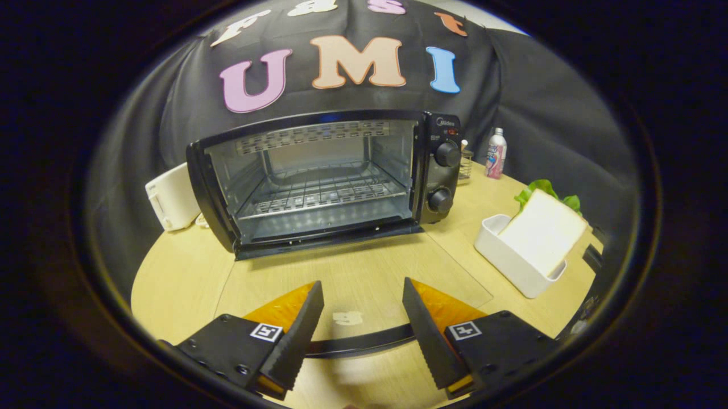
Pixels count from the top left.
### Along the viewing direction, how far away is point 510,257?
Its depth is about 17.3 cm.

### Give me the depth of the white tray seen at 506,261.
Roughly 17.9 cm from the viewpoint.

### Hey, which is nearer the camera, point 408,332 or point 221,225?
It looks like point 408,332 is nearer.

### How far would I have to move to get from point 251,103 to the white tray seen at 506,261 in a straight line?
83.3 cm

### What's the camera depth reading for point 425,269?
Point 425,269 sits about 22.0 cm away.

